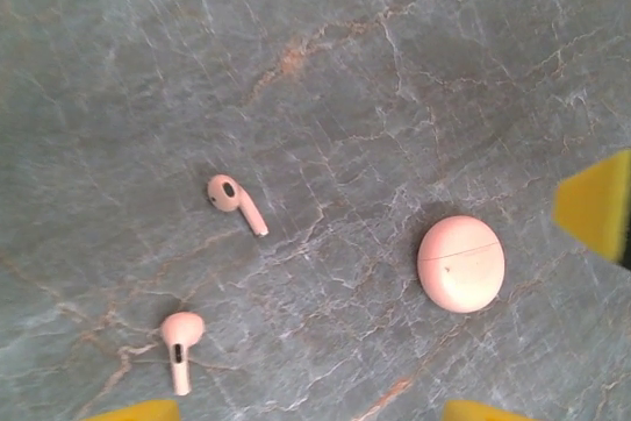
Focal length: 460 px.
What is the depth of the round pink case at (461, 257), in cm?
23.0
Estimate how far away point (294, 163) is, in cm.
21.5
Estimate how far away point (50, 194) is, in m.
0.17
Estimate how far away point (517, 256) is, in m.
0.27
